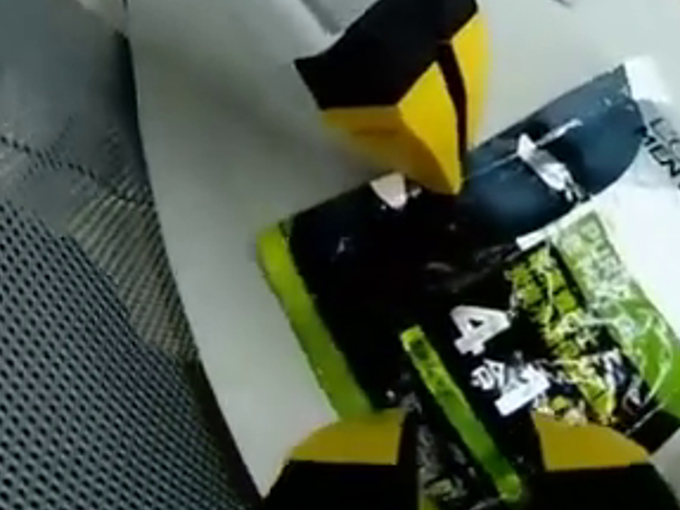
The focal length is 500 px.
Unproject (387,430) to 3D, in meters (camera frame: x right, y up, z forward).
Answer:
(0.008, -0.037, 0.100)

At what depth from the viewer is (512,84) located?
166 millimetres

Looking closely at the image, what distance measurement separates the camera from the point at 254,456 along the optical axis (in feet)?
0.420

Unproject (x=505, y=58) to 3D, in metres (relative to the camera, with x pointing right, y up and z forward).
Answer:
(0.061, 0.075, 0.171)

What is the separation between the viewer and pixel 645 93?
0.155m

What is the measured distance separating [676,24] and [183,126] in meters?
0.221

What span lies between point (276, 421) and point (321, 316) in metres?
0.032

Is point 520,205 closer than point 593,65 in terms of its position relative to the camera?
Yes

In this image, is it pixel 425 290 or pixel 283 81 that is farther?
pixel 283 81

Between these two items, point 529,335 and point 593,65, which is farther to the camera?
point 593,65

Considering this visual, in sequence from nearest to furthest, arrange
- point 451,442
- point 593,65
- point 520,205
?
point 451,442, point 520,205, point 593,65

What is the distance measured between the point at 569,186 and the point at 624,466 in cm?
9.6

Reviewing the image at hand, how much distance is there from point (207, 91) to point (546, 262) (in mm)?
133

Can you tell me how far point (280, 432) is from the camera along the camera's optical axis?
5.12 inches

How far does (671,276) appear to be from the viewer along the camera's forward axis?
130mm

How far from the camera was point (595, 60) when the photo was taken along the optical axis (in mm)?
169

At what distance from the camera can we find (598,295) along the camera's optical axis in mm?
131

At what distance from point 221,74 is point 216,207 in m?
0.057

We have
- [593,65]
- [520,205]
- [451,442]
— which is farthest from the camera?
[593,65]

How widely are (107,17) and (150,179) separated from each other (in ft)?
0.365

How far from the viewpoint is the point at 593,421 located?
11.9cm

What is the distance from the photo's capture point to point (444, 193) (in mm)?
142

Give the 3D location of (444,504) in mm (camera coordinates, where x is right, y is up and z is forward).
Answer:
(23, -65, 117)
